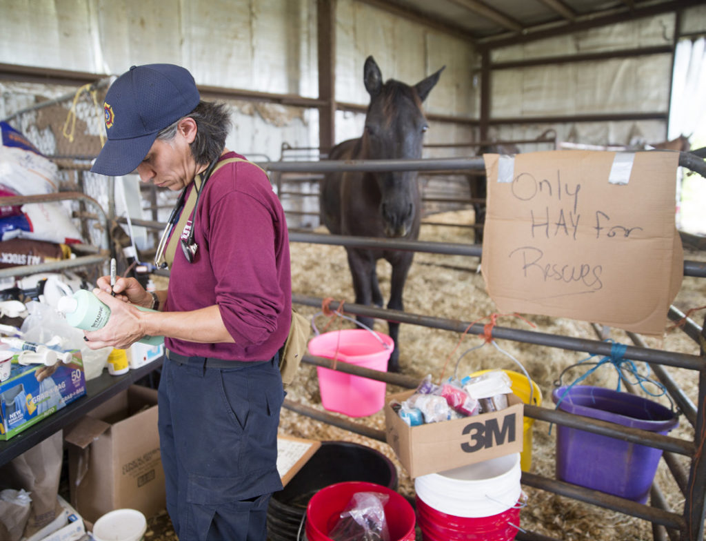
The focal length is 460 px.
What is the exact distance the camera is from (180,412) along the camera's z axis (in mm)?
1177

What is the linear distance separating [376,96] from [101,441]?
2.33 m

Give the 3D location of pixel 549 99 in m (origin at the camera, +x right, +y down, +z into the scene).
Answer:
(4.75, -4.15, 11.18)

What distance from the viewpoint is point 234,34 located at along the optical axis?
752 centimetres

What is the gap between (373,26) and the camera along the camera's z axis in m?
9.66

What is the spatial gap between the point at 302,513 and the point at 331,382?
84cm

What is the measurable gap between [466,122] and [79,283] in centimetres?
1145

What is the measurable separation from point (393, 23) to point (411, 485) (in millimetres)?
10296

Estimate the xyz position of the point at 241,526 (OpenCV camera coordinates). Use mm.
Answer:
(-276, 633, 1145)

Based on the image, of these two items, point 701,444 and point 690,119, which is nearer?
point 701,444

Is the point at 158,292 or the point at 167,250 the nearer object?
the point at 167,250

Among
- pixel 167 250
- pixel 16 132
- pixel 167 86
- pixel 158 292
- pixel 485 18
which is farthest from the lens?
pixel 485 18

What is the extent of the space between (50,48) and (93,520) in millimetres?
5859

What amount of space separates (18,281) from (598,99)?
38.1 feet

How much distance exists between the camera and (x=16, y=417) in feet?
4.23

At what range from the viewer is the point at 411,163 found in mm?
1780

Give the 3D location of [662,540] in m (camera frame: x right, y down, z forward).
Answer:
(1.15, 1.00, 1.72)

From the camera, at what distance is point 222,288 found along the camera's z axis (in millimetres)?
957

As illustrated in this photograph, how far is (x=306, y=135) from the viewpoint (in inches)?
348

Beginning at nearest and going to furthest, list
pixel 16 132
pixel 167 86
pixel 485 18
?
pixel 167 86
pixel 16 132
pixel 485 18

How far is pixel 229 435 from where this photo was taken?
1.11 m

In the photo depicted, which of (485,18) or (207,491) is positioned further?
(485,18)

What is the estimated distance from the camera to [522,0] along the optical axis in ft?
31.7
